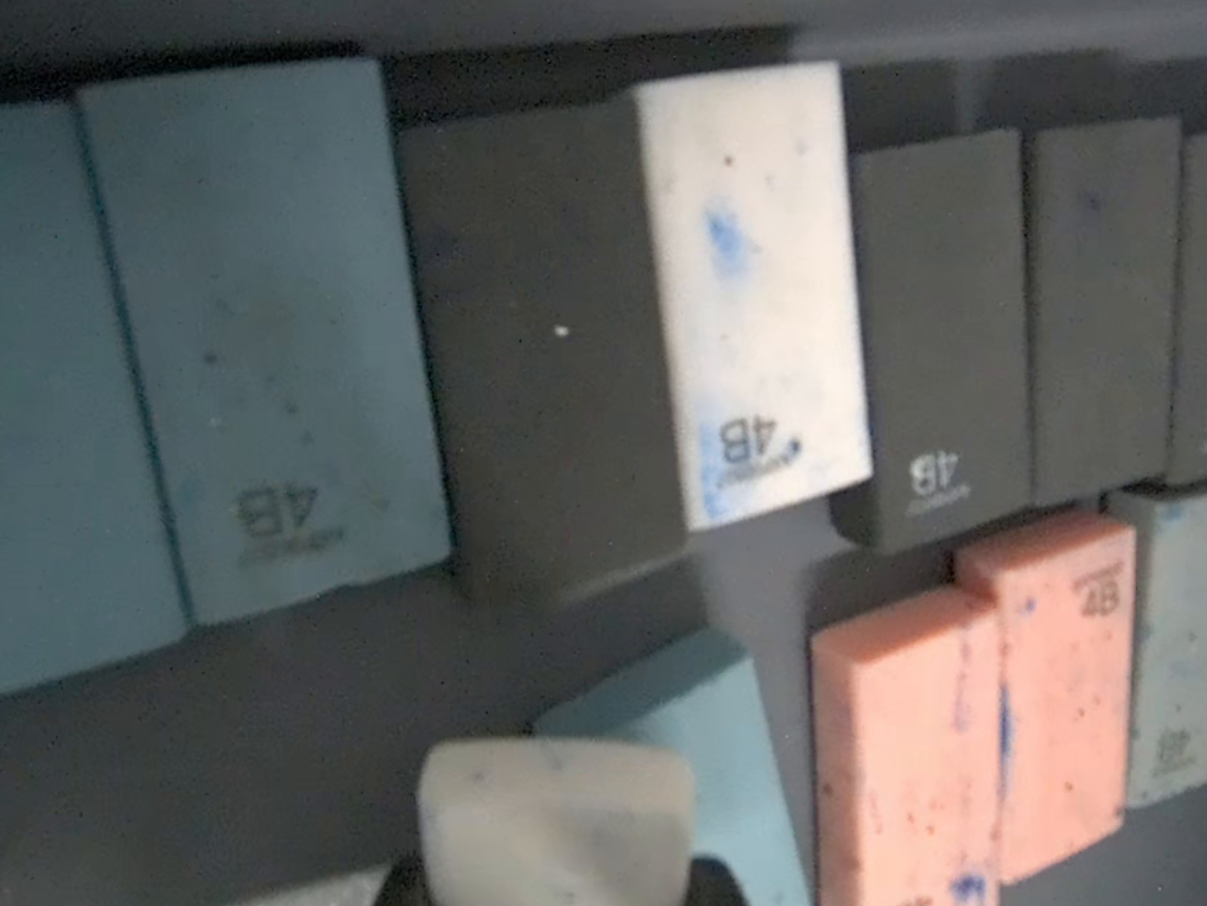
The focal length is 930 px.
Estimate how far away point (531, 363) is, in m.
0.089
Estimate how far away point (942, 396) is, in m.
0.110
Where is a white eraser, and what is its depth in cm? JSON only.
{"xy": [559, 821], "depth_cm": 7.9}
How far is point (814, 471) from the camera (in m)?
0.104
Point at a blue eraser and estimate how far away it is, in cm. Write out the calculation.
Pixel: (243, 165)
Opposite edges: (137, 358), (413, 298)
Size in pixels = √((413 − 137)² + (358 − 298)²) = 282 px
True size ≈ 2.3 cm
Distance = focal length × true size / size in pixels = 930 × 2.3 / 282 = 7.6 cm
